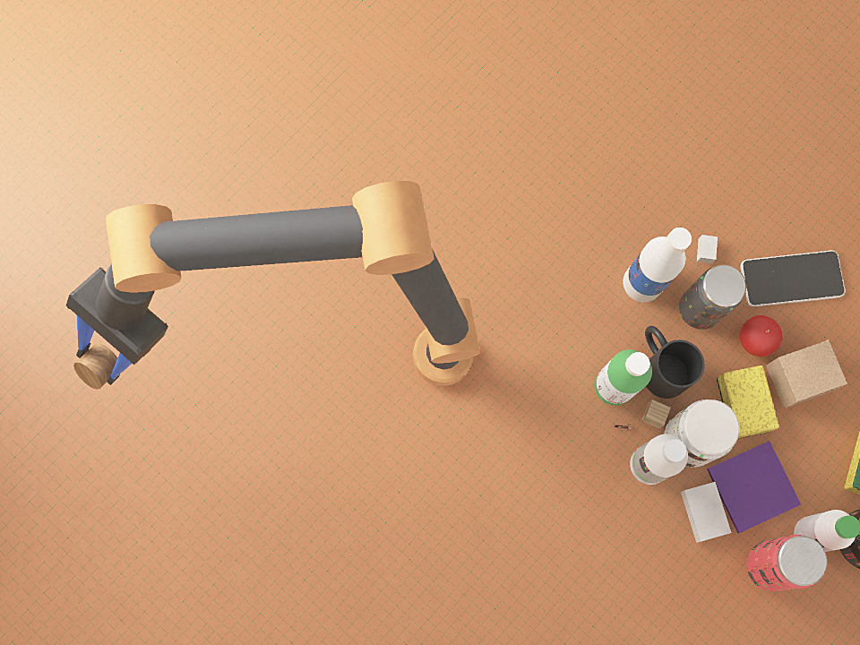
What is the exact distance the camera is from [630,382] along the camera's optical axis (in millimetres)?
1838

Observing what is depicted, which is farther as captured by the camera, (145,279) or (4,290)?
(4,290)

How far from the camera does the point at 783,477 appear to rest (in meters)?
1.946

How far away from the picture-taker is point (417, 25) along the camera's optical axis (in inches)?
81.87

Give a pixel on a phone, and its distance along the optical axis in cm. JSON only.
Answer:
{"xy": [793, 279], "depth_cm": 201.5}

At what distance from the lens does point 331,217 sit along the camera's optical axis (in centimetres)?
127.9

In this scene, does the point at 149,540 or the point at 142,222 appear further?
the point at 149,540

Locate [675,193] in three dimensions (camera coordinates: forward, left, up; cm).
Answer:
(204.3, -37.0, 19.4)

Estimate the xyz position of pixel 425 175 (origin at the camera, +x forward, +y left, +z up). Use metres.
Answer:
(2.026, 0.006, 0.220)

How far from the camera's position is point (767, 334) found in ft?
6.379

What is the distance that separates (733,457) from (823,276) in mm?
310

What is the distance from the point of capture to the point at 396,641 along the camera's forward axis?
187.2 cm

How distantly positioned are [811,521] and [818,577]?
4.48 inches

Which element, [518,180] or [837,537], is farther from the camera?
[518,180]

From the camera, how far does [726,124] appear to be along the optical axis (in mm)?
2073

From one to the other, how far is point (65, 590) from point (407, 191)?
2.984 feet

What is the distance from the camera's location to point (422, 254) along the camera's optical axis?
125.7cm

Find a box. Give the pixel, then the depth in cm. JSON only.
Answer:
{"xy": [806, 374], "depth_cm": 192.9}

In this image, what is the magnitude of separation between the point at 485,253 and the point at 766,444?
49.2 centimetres
